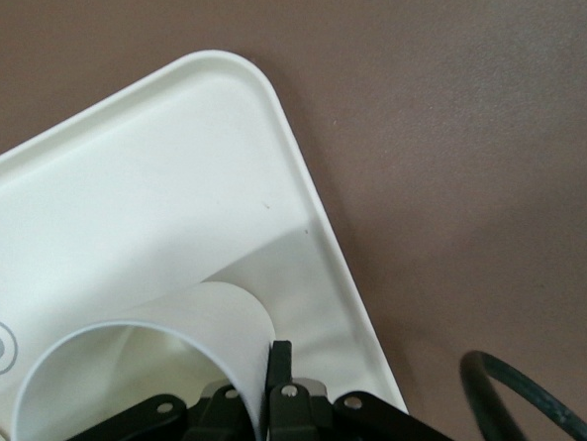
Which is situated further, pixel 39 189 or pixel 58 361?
pixel 39 189

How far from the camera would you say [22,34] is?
0.198m

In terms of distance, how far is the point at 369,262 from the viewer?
0.588 ft

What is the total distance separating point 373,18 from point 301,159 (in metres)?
0.071

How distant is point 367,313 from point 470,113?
3.99 inches

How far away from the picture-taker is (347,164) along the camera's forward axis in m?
0.177

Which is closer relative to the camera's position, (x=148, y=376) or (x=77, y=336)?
(x=77, y=336)

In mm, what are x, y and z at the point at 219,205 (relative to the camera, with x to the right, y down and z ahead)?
(-36, -7, 186)

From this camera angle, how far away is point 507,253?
16.9 cm

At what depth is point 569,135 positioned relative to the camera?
16.1cm

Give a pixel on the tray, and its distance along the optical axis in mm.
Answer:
[154, 180], 191 mm

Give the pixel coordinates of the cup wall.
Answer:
(173, 330)

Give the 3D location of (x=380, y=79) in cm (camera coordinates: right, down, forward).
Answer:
(3.9, -6.3, 17.2)

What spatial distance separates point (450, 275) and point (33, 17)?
0.245 metres

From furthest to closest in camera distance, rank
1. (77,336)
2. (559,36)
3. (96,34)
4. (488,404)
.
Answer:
(96,34), (559,36), (77,336), (488,404)

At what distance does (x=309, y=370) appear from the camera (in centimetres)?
18.6

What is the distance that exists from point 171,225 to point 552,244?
0.176 m

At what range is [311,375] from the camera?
186 millimetres

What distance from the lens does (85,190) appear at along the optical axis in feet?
0.648
